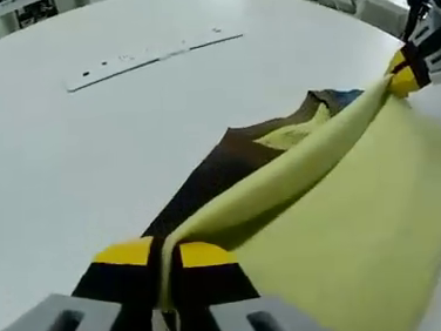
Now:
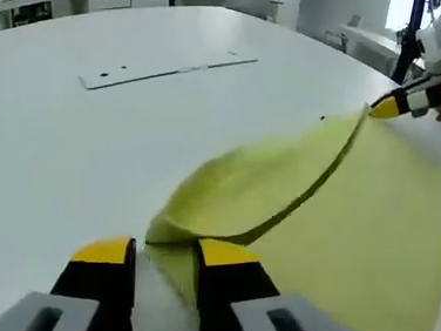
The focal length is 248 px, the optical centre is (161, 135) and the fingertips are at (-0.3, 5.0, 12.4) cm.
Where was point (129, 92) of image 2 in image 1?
[111, 88]
